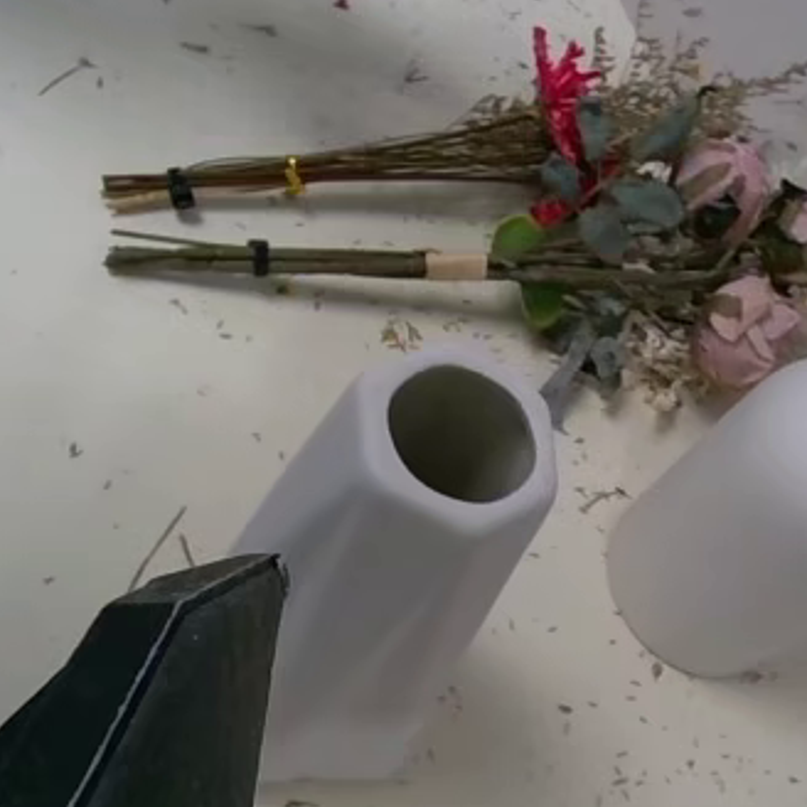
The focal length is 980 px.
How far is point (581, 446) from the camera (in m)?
0.386
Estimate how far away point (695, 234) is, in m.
0.389
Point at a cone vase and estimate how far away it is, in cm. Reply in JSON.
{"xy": [392, 562], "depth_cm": 18.4}
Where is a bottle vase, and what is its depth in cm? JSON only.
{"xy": [805, 503], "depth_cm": 27.5}
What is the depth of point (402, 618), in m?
0.200
